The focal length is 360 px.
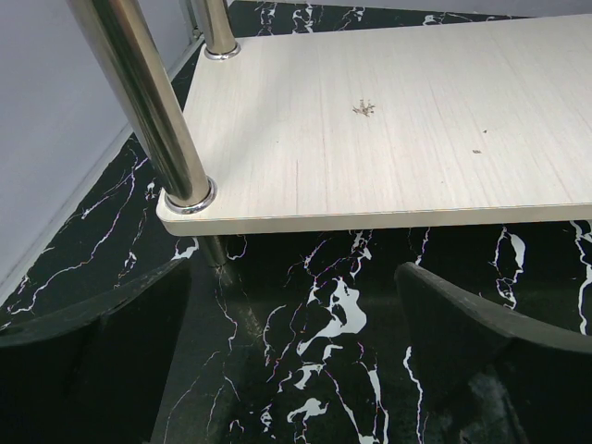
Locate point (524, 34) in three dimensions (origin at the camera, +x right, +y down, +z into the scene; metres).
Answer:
(0.184, -0.154, 0.288)

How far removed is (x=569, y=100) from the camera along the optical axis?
0.783 ft

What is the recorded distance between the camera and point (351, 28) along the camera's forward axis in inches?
17.33

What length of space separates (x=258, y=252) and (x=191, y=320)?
0.216 feet

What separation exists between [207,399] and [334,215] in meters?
0.130

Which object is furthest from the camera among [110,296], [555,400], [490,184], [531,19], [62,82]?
[62,82]

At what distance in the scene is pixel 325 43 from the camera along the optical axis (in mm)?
301

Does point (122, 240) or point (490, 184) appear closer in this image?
point (490, 184)

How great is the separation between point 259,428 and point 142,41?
0.648 ft

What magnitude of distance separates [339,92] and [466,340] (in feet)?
0.699

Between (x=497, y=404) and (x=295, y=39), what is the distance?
1.011 feet

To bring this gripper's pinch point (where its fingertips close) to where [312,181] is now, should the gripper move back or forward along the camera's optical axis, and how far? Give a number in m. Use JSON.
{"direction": "forward", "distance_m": 0.065}

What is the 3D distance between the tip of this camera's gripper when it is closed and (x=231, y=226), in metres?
0.071

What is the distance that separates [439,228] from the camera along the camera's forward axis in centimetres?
26.5

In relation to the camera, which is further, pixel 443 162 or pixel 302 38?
pixel 302 38

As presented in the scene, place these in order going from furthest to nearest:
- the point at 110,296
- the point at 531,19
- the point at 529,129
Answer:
the point at 531,19 → the point at 529,129 → the point at 110,296

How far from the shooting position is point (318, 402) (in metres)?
0.204

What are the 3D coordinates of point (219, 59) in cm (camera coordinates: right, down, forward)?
(-6.4, -13.7, 29.7)

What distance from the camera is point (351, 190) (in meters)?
0.209

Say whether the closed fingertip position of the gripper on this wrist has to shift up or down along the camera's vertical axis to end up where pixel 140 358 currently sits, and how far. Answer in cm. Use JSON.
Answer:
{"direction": "down", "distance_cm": 1.9}

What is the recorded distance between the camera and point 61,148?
1.107 ft

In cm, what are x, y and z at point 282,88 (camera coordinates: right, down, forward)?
(-1.1, -10.3, 26.9)

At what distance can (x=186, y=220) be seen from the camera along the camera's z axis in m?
0.206

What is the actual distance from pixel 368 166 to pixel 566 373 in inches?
6.78

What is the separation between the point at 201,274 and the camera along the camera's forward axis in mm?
257

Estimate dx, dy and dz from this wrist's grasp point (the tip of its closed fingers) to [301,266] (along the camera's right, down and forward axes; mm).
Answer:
(5, 10, 106)

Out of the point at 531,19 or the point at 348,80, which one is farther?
the point at 531,19
